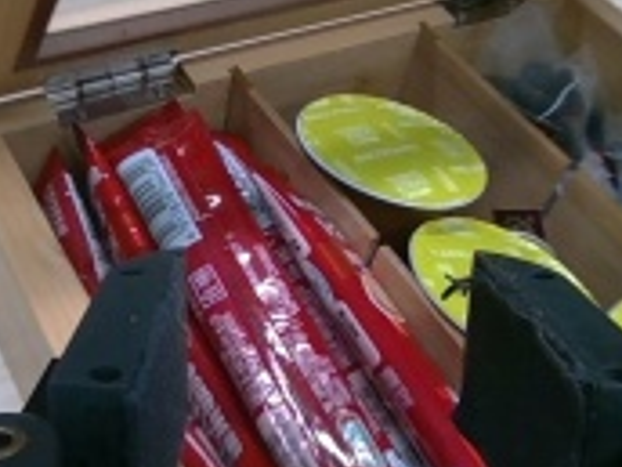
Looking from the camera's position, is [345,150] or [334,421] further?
[345,150]

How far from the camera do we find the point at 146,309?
8.8 cm

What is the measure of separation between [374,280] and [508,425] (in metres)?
0.096

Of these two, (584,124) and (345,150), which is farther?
(584,124)

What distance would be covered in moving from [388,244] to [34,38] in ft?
0.321

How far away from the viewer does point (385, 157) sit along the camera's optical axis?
0.679 feet

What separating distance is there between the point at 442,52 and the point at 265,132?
0.071m

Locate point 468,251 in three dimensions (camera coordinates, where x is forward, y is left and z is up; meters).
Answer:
(0.198, -0.039, -0.005)

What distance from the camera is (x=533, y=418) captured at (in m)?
0.085

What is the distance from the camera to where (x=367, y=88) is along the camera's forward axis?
0.825ft

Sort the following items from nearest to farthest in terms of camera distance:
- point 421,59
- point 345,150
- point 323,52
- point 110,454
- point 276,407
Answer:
point 110,454 < point 276,407 < point 345,150 < point 323,52 < point 421,59

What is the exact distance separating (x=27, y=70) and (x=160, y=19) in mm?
38

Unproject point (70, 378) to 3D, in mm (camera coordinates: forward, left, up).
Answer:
(73, 23, -14)

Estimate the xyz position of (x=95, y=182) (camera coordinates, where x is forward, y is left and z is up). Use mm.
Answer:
(189, 53, 12)

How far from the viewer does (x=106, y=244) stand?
0.186 m

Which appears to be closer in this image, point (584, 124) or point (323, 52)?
point (323, 52)

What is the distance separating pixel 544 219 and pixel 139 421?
0.182 meters

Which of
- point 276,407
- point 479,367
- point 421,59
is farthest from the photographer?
point 421,59

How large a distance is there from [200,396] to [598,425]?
0.102 metres

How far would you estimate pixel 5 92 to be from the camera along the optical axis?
7.52 inches

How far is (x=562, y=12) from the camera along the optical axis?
11.47 inches

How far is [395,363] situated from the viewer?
168mm

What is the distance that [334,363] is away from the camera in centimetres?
16.7
